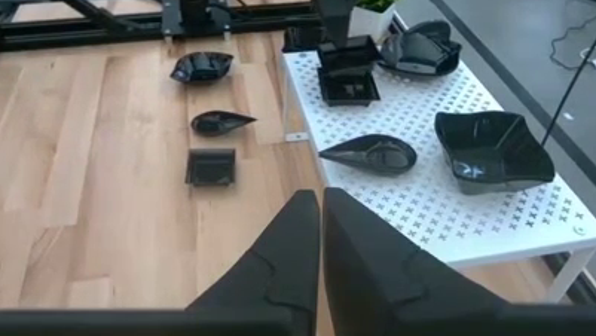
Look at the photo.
Q: From this vantage point, how far off is the small square plate at pixel <347, 79> in centimetres? Round it. Digits only.
A: 55
Q: Looking at the picture, what's the actual width of the wavy plate at pixel <421, 45> in centimetres? Round it. Digits only.
A: 9
Q: Tell me how far it is between the small square plate at pixel <347, 79> and the wavy plate at pixel <421, 45>. Give it in centimetres. Round it. Digits only.
A: 10
Q: What is the depth value of the wavy plate at pixel <421, 45> in centimetres? Round it. Digits only.
A: 56
